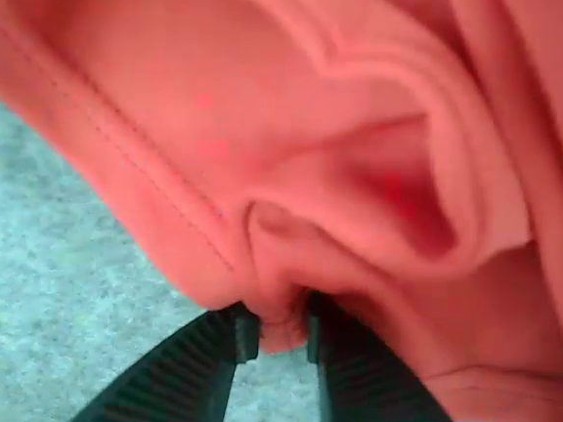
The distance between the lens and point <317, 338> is 0.109 m.
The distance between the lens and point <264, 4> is 0.086 m.
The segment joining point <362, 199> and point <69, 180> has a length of 0.070 m.
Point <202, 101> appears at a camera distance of 0.096 m.
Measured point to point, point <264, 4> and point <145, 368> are 0.078 m apart.
